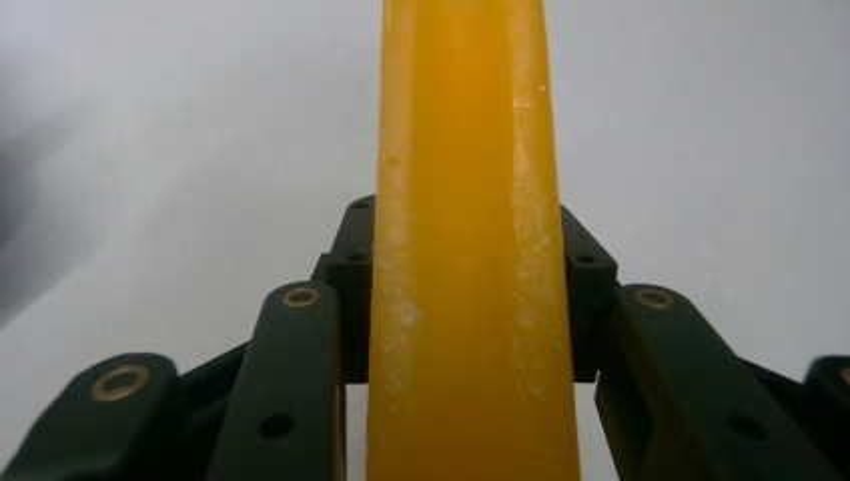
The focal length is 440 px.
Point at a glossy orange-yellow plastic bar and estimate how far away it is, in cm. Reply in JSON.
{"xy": [470, 371], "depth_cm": 6.9}
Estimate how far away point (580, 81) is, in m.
0.217
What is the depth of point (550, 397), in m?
0.068
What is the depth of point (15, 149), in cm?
18.7
